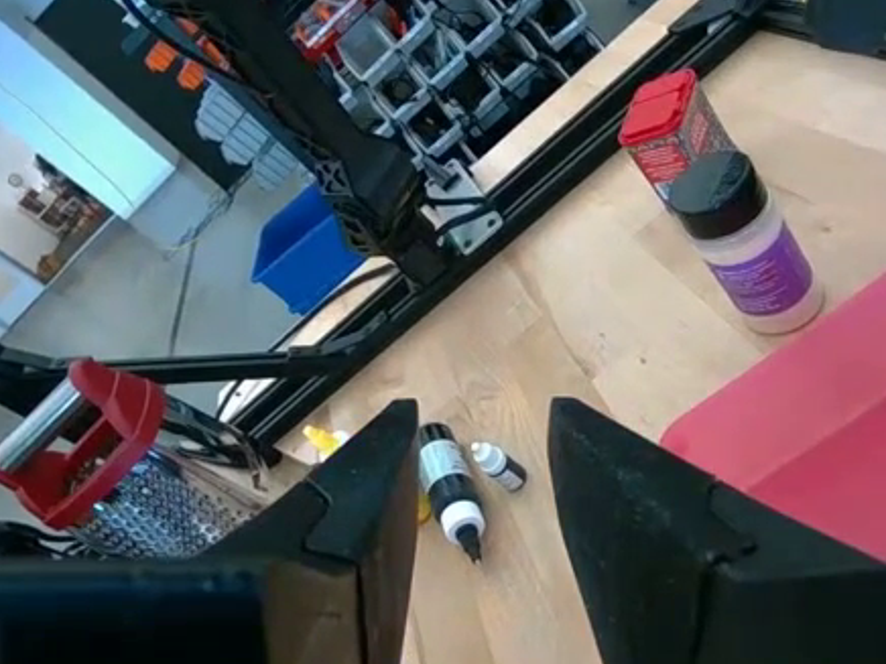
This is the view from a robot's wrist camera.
### Quick one, camera's view: which side of the small bottle near 720,200 is closer to the gripper, right or left?
A. left
B. right
A.

### Cropping in from just one edge, from which edge, bottom or top, would the small bottle near 720,200 survive longer than the tiny bottle near 444,468?
A. bottom
B. top
A.

### In the camera's view, should the gripper head right or left to get from the small bottle near 720,200 to the tiny bottle near 444,468?
A. right
B. left
B.

